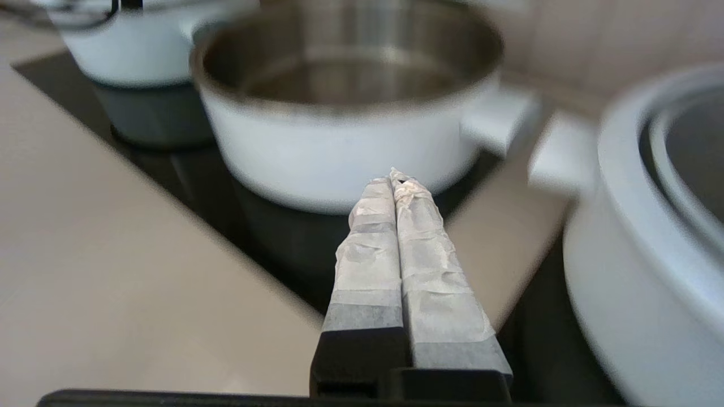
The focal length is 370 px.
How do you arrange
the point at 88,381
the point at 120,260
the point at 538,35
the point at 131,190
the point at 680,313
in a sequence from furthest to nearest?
the point at 538,35 → the point at 131,190 → the point at 120,260 → the point at 88,381 → the point at 680,313

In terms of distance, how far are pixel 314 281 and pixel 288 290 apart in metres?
0.022

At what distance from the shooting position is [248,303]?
0.962ft

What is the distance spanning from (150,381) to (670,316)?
1.033ft

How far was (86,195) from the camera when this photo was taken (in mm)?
379

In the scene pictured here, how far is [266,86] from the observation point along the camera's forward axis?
48.9 centimetres

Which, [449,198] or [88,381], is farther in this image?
[449,198]

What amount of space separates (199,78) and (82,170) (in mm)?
205

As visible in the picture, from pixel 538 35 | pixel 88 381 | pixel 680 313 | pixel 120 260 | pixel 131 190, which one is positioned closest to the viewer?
pixel 680 313

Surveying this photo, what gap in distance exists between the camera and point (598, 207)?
9.39 inches

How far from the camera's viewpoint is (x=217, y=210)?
36.1 centimetres

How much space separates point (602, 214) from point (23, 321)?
1.385 ft

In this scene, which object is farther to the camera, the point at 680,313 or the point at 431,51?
the point at 431,51

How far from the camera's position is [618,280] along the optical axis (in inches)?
8.36

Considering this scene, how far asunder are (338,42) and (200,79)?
0.251 m

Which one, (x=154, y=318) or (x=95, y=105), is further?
(x=95, y=105)

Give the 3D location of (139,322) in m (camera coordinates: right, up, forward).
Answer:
(-0.172, -0.090, 0.276)

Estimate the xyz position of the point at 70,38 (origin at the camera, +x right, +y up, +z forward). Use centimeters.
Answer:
(-44.2, 25.1, 54.2)

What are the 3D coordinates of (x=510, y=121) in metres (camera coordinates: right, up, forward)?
(0.125, 0.071, 0.310)

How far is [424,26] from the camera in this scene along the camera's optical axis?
1.545ft

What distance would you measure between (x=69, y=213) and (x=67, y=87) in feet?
1.126

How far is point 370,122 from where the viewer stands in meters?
0.286

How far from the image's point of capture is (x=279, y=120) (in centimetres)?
28.8
